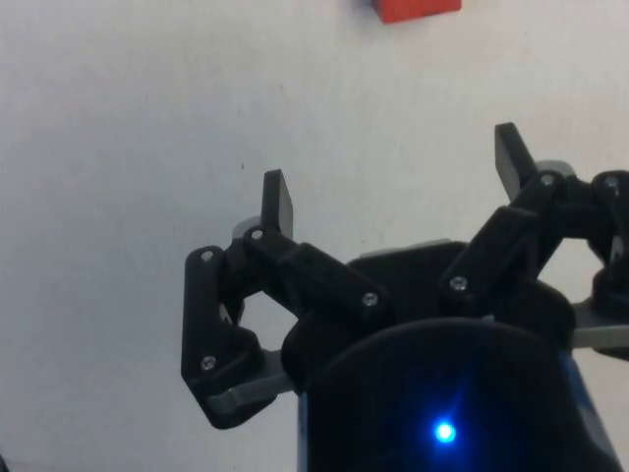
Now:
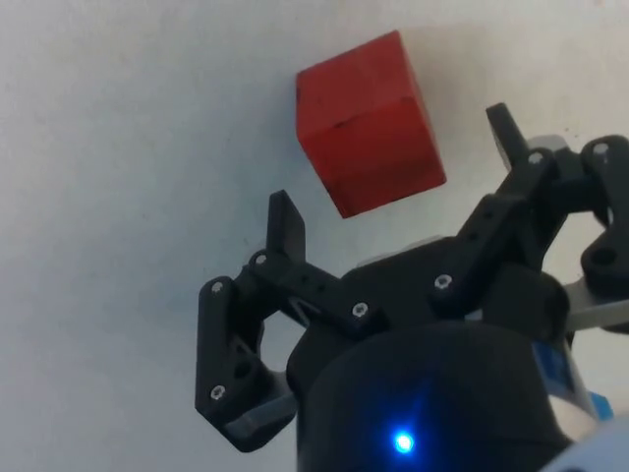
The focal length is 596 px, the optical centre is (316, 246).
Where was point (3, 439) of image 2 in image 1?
out of view
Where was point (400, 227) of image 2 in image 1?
[399, 99]
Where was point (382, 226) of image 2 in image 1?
[386, 95]
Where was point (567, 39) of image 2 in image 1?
out of view
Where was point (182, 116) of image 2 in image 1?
out of view
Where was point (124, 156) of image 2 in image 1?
out of view
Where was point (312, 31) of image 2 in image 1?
out of view
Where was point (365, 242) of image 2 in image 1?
[370, 108]
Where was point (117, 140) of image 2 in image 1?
out of view
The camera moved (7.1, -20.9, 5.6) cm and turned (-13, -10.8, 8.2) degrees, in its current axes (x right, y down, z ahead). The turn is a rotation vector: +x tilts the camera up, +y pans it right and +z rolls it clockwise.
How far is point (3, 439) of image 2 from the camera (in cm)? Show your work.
Same point in image 1: out of view, so can't triangulate
Depth ≈ 50.0 cm
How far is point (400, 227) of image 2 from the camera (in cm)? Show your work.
Same point in image 1: (399, 99)
Lens distortion: small
Without the rotation = (399, 99) rotated by (13, 10.8, -8.2) degrees = (496, -87)
Shift in y = -87 − 227 = -314 px
Pixels from centre = -87 − 246 = -333 px
Depth = (focal length × move down − pixels from centre × move ahead) / shift = (596 × (-20.9) − (-333) × 5.6) / (-314) = (-12456.4 − (-1864.8)) / (-314) = -10591.6 / (-314) = 33.7 cm
